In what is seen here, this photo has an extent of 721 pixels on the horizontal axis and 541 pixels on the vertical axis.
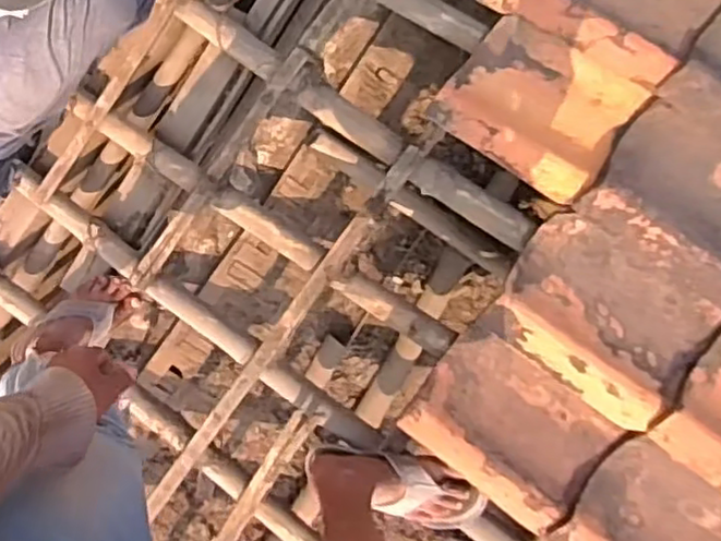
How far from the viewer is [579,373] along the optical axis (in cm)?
117.0

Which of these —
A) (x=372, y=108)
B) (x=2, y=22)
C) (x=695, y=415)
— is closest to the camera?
(x=2, y=22)

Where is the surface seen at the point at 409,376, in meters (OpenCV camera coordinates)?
(0.076, 0.204, 1.538)

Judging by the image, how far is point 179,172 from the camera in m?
1.24

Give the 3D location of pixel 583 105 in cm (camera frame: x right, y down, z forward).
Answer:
(31.9, -25.9, 120.2)

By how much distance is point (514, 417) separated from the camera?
1.22 meters

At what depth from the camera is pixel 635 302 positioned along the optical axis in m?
1.21

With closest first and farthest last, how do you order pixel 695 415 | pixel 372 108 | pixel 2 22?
pixel 2 22
pixel 695 415
pixel 372 108

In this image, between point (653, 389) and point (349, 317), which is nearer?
point (653, 389)

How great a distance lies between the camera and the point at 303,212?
4.815ft

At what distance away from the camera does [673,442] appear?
3.835ft

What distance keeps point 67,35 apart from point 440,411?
0.80 meters

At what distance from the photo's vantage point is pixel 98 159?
4.414 ft

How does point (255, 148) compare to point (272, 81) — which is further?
point (255, 148)

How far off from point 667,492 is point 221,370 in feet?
2.47

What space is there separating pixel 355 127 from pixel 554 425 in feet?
1.79

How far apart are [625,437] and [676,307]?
0.657 feet

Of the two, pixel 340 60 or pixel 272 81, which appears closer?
pixel 272 81

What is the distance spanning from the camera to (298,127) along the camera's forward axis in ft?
4.76

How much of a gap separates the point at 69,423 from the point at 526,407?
78.7cm

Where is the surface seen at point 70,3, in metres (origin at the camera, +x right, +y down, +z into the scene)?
(-0.393, -0.366, 0.893)

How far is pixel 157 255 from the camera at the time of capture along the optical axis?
1.25 meters

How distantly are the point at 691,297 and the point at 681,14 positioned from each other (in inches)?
15.73
